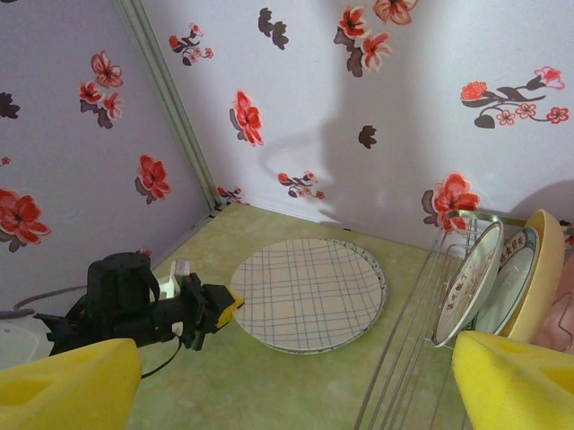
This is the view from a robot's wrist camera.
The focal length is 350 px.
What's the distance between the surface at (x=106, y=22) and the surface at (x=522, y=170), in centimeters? 76.7 cm
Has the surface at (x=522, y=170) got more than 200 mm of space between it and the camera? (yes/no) Yes
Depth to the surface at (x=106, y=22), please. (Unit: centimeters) 66.9 cm
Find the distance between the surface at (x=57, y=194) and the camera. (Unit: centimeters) 66.6 cm
